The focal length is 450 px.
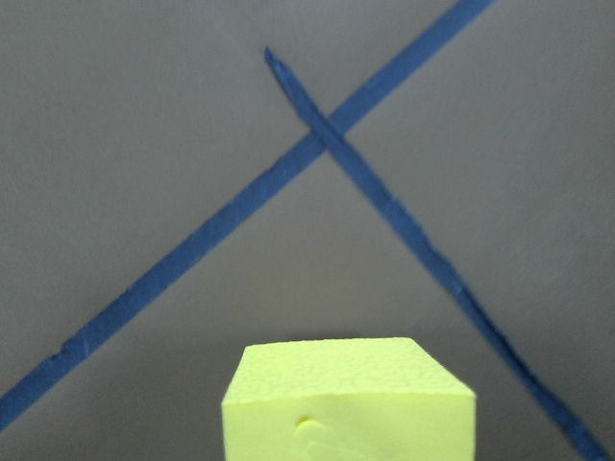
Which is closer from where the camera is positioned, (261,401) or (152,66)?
(261,401)

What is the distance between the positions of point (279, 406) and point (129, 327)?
3.13 inches

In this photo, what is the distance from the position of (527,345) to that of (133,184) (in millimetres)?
172

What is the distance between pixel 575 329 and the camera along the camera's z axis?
0.188 m

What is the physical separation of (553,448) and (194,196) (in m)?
0.180

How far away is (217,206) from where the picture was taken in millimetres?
175

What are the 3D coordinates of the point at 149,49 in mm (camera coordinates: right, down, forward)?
(-62, -72, 174)

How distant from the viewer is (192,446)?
17.2cm

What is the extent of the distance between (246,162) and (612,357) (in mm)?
174

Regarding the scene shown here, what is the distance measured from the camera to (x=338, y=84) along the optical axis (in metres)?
0.181

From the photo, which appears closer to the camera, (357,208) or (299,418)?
(299,418)

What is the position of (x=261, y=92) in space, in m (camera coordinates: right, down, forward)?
(-0.018, -0.056, 0.178)

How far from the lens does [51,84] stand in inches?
6.69

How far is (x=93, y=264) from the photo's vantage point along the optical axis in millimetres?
170

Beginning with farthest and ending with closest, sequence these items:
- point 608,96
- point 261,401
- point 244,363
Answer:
point 608,96, point 244,363, point 261,401

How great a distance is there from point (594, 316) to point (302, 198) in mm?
133

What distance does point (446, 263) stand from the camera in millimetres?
183

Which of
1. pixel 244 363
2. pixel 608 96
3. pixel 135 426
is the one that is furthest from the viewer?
pixel 608 96

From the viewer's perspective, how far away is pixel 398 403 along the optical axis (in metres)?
0.120

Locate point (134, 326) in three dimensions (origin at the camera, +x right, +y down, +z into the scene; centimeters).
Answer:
(-6.6, 3.5, 17.1)

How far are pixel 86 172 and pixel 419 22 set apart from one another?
0.146 meters

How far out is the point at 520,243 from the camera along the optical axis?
18.6 cm
